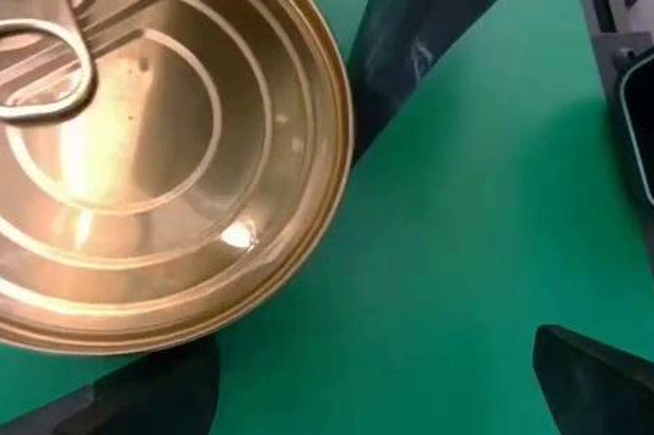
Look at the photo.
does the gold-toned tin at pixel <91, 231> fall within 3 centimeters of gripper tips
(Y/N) N
